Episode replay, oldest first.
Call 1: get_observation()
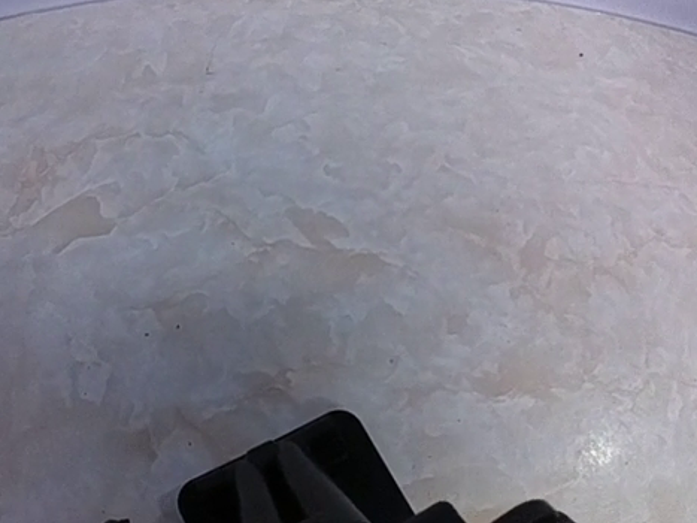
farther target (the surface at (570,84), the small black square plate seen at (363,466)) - the surface at (570,84)
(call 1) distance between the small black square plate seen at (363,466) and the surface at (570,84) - 25.7 cm
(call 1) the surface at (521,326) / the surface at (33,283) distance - 21.1 cm
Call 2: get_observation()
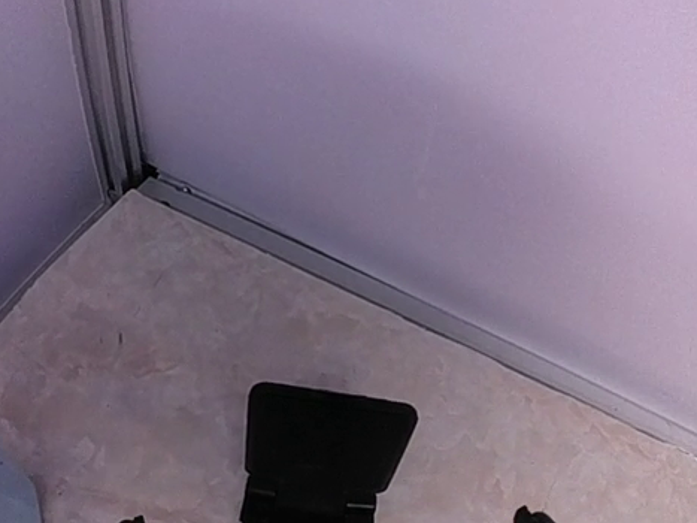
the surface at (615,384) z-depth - 37.0 cm
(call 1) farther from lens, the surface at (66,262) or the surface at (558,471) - the surface at (66,262)
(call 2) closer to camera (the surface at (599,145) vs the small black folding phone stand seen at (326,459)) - the small black folding phone stand seen at (326,459)
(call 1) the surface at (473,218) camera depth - 23.5 cm
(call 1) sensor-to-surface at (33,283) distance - 20.3 cm
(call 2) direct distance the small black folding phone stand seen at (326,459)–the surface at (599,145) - 21.4 cm
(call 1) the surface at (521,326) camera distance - 21.0 cm
